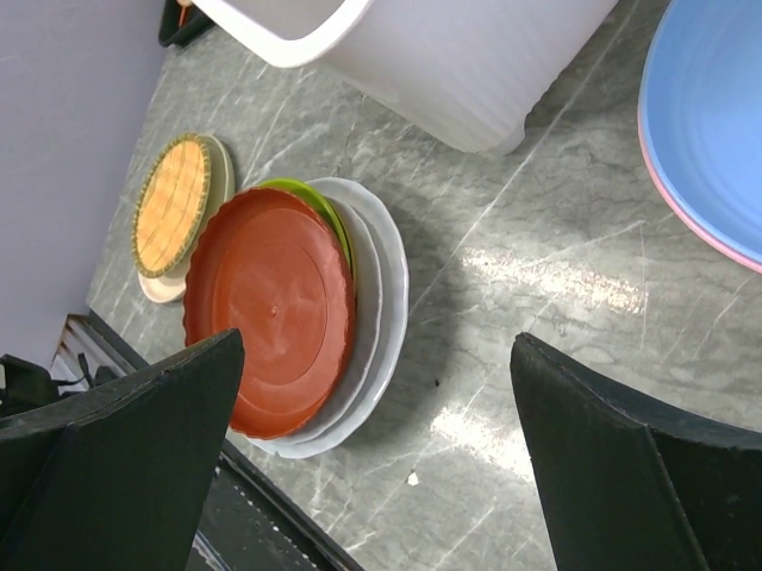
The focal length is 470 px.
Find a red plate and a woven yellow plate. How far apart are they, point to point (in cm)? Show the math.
Red plate: pixel (268, 276), depth ≈ 34.5 cm
Woven yellow plate: pixel (173, 199), depth ≈ 56.3 cm
Offset across the image ≈ 19.8 cm
Depth offset = 56.3 - 34.5 = 21.8 cm
Total distance = √(offset across the image² + depth offset²) = √(19.8² + 21.8²) = 29.4 cm
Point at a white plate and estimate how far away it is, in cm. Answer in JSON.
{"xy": [350, 193], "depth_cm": 33.9}
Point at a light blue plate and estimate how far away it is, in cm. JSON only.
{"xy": [703, 77], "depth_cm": 23.1}
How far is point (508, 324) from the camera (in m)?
0.28
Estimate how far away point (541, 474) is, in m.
0.12
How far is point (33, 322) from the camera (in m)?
0.73
